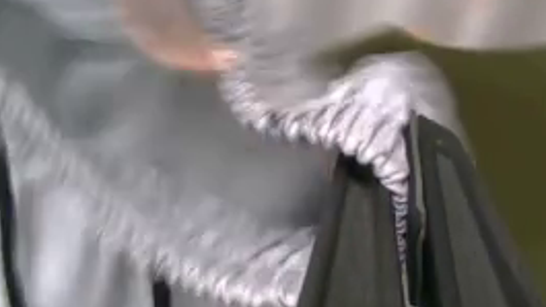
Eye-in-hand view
point column 474, row 71 distance from lens (inches) = 20.0
point column 516, row 19 range from camera (inches) = 44.7
depth of point column 444, row 19 (inches) = 49.4
distance point column 444, row 19 to point column 542, row 112 (inches) = 30.1
depth reading for point column 542, row 112 (inches) = 20.9
distance between point column 474, row 71 and point column 516, row 19 (inches) = 27.8
